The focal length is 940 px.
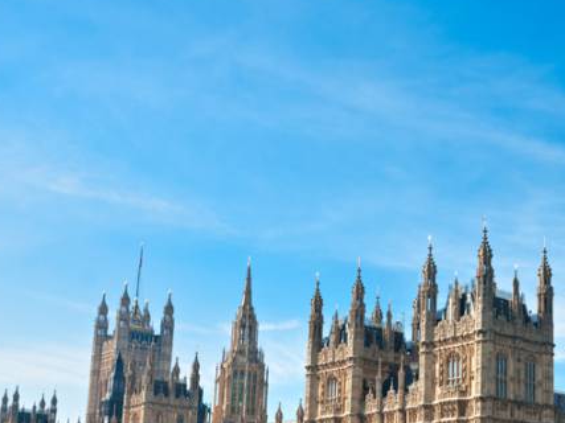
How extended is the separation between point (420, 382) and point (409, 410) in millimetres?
2052

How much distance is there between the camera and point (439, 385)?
2203 inches

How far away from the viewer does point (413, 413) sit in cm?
5782

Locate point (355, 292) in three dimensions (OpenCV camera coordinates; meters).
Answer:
(5.18, 5.83, 66.10)

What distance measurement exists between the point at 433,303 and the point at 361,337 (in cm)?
777

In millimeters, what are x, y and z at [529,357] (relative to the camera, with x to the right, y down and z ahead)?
(15061, 8954, 55440)

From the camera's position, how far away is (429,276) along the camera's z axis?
59581mm

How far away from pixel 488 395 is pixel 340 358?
50.5ft

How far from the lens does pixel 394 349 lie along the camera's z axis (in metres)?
66.5

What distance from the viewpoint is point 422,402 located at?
5625 cm

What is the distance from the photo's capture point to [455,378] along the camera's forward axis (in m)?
55.2

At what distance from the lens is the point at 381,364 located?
6468cm

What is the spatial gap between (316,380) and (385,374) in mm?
5469

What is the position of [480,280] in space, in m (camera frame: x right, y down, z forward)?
(11.82, 4.17, 54.74)

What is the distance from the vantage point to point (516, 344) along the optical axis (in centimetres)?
5477

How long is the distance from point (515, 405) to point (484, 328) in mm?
5042

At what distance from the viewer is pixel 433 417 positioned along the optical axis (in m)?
55.8
